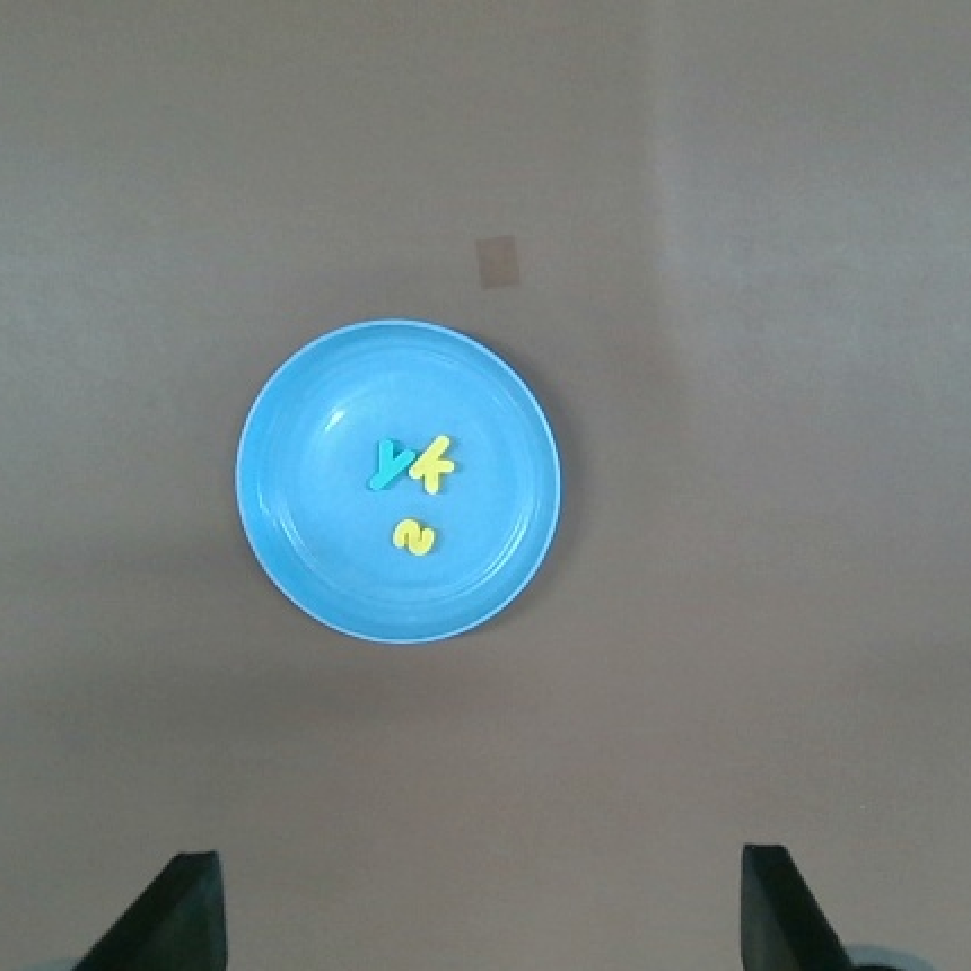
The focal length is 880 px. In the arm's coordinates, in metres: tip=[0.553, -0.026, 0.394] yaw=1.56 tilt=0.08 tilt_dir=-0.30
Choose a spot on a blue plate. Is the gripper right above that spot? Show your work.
Blue plate: pixel (403, 382)
Where the gripper would land: (540, 530)
Offset right in the image ≈ -0.083 m
Offset up in the image ≈ 0.091 m
Image right, in the arm's axes = (cos(yaw), sin(yaw)) = (cos(1.56), sin(1.56)) = (0.011, 1.000)
Image up, in the arm's axes = (-sin(yaw), cos(yaw)) = (-1.000, 0.011)
Move = offset right · image right + offset up · image up = -0.083 · (0.011, 1.000) + 0.091 · (-1.000, 0.011) = (-0.092, -0.082) m
New position = tip + move = (0.553, -0.026) + (-0.092, -0.082) = (0.461, -0.108) m
Length of the move = √((-0.092)² + (-0.082)²) = 0.123 m
Lined up (within 0.02 m)? 0.123 ≥ 0.02, so no
